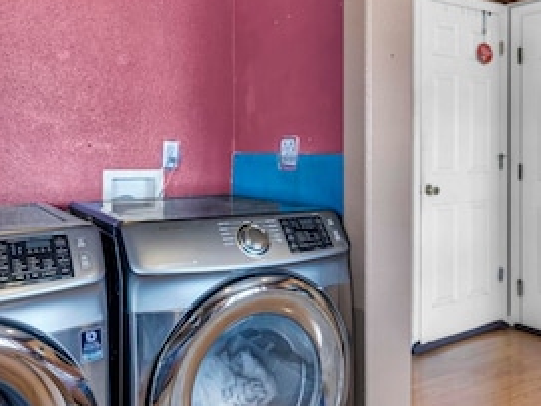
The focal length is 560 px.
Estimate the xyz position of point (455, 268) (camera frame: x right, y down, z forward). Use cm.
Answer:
(106, 37, 339)

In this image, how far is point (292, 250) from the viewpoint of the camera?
148 centimetres

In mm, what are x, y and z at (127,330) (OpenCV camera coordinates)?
(-326, 283, 1249)

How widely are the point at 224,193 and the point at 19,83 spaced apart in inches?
34.4

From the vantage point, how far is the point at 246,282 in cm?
136

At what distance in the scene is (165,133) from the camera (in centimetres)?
208

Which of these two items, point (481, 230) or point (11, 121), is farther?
point (481, 230)

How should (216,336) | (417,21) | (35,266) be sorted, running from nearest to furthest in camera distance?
(35,266) → (216,336) → (417,21)

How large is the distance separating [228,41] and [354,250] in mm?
1038

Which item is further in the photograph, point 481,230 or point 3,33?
point 481,230

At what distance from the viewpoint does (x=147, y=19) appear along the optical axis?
200cm

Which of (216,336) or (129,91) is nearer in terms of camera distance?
(216,336)

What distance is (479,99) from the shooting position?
11.2 feet

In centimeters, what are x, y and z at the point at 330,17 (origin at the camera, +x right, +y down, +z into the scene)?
(18, -58, 171)

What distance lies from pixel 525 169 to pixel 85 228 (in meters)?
3.04

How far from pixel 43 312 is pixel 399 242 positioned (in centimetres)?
105

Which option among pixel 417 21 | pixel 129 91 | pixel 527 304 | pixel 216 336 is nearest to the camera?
pixel 216 336

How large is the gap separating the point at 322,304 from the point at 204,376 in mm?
355

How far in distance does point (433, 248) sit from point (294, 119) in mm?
1691

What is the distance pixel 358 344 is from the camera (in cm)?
167

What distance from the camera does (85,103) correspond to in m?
1.89

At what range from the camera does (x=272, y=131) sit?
201cm

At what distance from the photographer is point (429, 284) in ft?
10.7
